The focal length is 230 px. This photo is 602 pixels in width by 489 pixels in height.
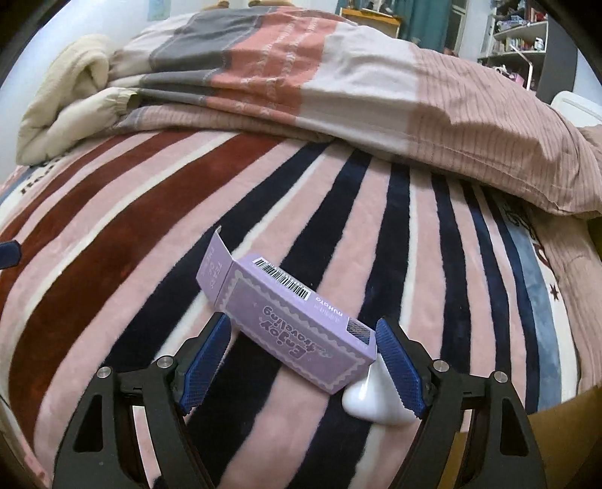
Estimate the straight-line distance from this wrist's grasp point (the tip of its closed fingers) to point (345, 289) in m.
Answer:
0.05

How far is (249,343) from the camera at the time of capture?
0.13 meters

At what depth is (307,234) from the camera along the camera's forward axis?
0.644 ft

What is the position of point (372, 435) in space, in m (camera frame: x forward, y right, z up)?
(0.100, 0.042, -0.104)

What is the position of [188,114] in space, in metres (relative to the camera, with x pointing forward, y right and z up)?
(0.306, -0.190, 0.243)

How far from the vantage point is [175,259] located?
6.32 inches

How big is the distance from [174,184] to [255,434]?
9.57 inches

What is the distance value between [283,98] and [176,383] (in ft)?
1.16

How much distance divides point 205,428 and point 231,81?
41.6 cm

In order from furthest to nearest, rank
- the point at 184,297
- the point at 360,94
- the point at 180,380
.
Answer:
the point at 360,94 > the point at 184,297 > the point at 180,380

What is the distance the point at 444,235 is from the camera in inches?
8.91

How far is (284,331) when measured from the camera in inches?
4.18

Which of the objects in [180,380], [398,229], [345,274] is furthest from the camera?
[398,229]

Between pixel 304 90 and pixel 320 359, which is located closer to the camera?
pixel 320 359

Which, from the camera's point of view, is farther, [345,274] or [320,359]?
[345,274]

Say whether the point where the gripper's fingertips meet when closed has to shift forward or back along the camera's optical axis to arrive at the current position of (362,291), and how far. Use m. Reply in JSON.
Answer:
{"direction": "forward", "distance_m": 0.037}

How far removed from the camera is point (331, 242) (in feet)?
0.64

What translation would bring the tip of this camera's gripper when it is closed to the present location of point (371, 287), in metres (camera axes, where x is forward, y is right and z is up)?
(0.040, 0.053, 0.013)

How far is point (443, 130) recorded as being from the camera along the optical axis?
24.3 cm

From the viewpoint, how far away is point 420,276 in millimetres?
182

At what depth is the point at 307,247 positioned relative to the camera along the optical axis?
7.36 inches

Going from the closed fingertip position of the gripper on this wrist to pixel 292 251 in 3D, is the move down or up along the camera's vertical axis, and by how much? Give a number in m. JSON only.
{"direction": "up", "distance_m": 0.040}

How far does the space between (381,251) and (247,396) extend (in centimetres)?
15.6

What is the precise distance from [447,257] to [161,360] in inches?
9.68

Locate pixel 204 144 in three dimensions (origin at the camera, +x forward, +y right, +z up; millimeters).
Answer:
(290, -139, 164)

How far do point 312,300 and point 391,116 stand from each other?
0.29m

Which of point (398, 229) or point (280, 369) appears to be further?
point (398, 229)
